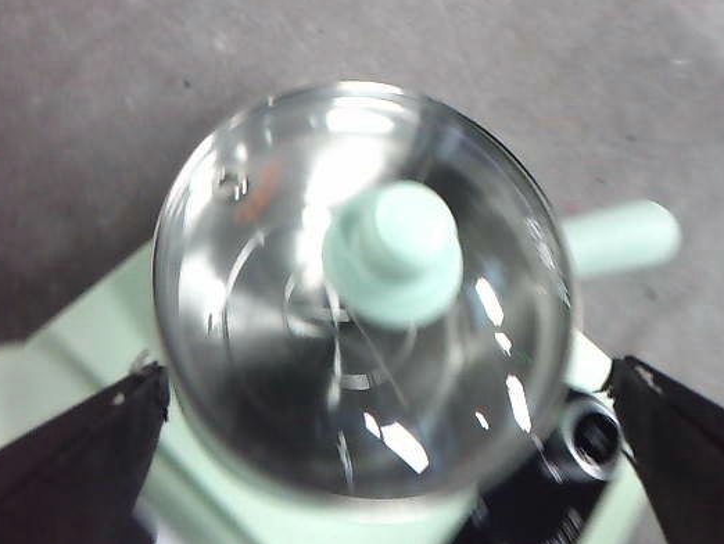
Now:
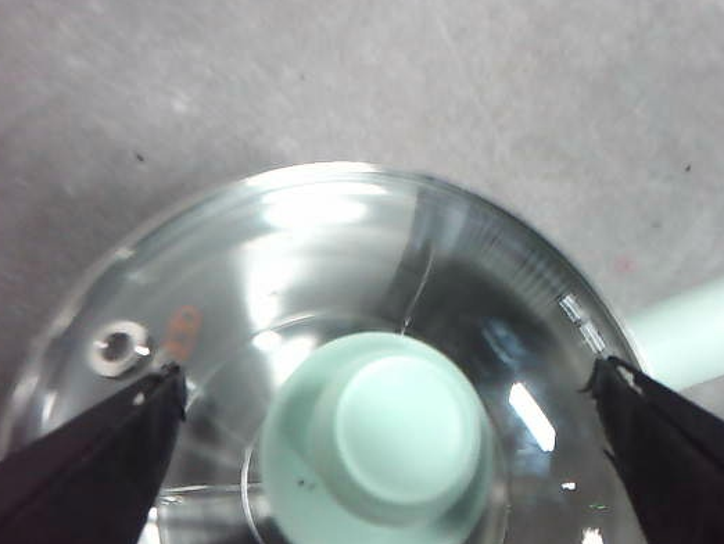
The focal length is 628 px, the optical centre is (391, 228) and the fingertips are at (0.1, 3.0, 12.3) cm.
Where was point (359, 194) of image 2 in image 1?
[384, 110]
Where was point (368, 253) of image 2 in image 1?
[383, 157]
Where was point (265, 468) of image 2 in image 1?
[322, 254]
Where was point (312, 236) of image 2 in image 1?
[348, 139]
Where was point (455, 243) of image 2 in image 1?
[447, 153]
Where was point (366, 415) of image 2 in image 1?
[393, 214]
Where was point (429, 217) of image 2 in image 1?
[429, 132]
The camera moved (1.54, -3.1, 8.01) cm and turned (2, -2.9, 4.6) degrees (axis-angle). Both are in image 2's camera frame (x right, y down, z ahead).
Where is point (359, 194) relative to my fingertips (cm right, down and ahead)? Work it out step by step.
In image 1: (384, 110)
Lens distortion: small
With the camera's turn undone = (384, 110) rotated by (-2, 2.9, -4.6) degrees = (407, 132)
Disparity in y = 132 - 194 = -62 px
Pixels from centre = 132 - 228 = -96 px
Depth = (focal length × move down - pixels from centre × move ahead) / disparity = (628 × (-3.1) - (-96) × 8.01) / (-62) = (-1946.8 - (-768.96)) / (-62) = -1177.84 / (-62) = 19.0 cm
Right of the camera = (x - centre x) × depth / focal length = (359 - 391) × 19.0 / 628 = -1.0 cm
Down from the camera = (y - centre y) × depth / focal length = (194 - 228) × 19.0 / 628 = -1.0 cm
Offset = (right, down, depth) - fingertips = (-1.0, -1.0, 19.0) - (0.1, 3.0, 12.3) = (-1.1, -4.0, 6.7) cm
Between the fingers? no
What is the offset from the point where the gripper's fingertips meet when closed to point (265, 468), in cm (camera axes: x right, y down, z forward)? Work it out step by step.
In image 1: (322, 254)
Lens distortion: small
With the camera's turn undone = (322, 254) rotated by (-2, 2.9, -4.6) degrees = (357, 280)
Disparity in y = 280 - 468 = -188 px
Pixels from centre = 280 - 228 = 52 px
Depth = (focal length × move down - pixels from centre × move ahead) / disparity = (628 × (-3.1) - 52 × 8.01) / (-188) = (-1946.8 - 416.52) / (-188) = -2363.32 / (-188) = 12.6 cm
Right of the camera = (x - centre x) × depth / focal length = (265 - 391) × 12.6 / 628 = -2.5 cm
Down from the camera = (y - centre y) × depth / focal length = (468 - 228) × 12.6 / 628 = 4.8 cm
Offset = (right, down, depth) - fingertips = (-2.5, 4.8, 12.6) - (0.1, 3.0, 12.3) = (-2.6, 1.8, 0.3) cm
Between the fingers? maybe
